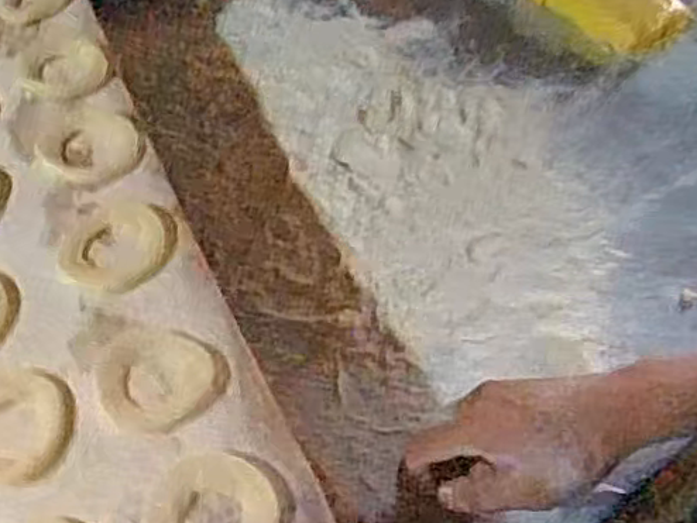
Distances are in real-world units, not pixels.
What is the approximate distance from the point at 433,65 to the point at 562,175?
0.155m

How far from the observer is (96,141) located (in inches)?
22.84

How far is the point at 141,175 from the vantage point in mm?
569

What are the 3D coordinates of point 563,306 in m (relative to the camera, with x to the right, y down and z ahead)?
(0.156, 0.033, 0.645)

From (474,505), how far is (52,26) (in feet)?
1.481

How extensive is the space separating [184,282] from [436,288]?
213 millimetres

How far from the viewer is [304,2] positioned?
82.4cm

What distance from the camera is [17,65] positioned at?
2.037 ft

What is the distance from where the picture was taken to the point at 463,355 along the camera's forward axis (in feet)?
2.051

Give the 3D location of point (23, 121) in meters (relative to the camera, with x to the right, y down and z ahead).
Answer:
(-0.225, -0.097, 0.589)

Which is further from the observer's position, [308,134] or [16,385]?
[308,134]

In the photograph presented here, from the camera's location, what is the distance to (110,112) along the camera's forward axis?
0.595 metres

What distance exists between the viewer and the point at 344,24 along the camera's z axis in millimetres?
799

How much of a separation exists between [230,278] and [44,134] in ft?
0.557

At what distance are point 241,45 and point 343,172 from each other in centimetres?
17.9

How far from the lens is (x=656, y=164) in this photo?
717 mm

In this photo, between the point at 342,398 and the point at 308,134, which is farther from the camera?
the point at 308,134

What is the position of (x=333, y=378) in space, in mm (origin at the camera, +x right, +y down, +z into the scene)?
(-11, 83, 618)

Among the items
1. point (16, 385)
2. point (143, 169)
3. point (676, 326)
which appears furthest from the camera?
point (676, 326)

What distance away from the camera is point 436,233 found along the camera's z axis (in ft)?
2.227

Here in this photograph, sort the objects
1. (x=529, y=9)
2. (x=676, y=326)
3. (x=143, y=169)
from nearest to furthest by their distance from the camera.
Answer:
(x=143, y=169) → (x=676, y=326) → (x=529, y=9)

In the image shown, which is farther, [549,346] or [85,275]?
[549,346]

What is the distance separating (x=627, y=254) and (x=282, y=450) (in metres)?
0.336
